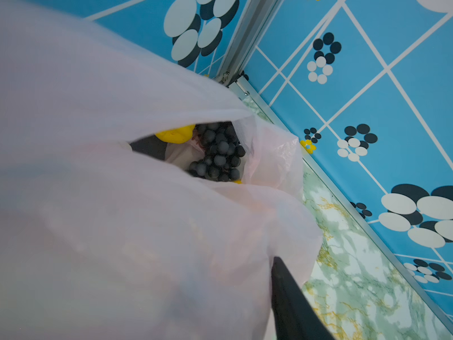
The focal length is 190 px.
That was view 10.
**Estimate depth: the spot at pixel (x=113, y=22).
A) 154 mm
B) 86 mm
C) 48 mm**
A

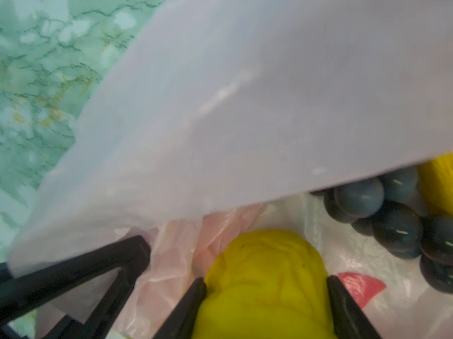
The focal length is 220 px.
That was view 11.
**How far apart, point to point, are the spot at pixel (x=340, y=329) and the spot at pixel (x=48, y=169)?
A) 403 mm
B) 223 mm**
B

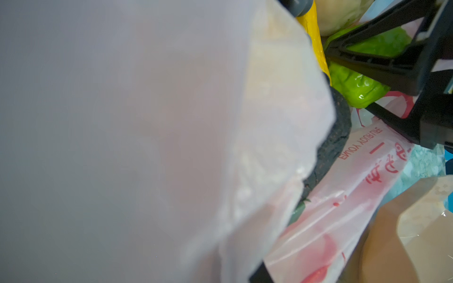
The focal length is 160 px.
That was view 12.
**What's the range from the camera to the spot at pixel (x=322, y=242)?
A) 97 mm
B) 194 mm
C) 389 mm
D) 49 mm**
A

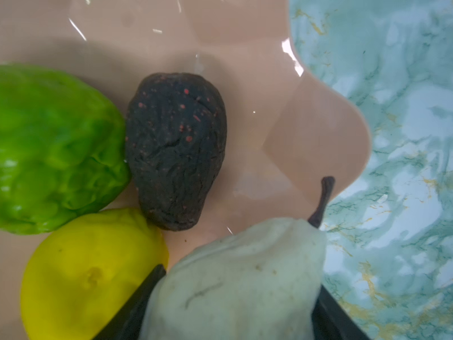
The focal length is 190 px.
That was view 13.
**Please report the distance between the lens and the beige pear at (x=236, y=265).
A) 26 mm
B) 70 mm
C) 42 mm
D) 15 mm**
B

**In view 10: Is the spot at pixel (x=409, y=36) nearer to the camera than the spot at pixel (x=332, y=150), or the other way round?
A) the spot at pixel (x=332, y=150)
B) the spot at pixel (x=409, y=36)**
B

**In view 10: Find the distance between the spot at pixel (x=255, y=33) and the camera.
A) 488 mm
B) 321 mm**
B

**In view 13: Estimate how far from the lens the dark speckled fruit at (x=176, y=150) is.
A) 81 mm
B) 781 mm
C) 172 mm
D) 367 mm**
A

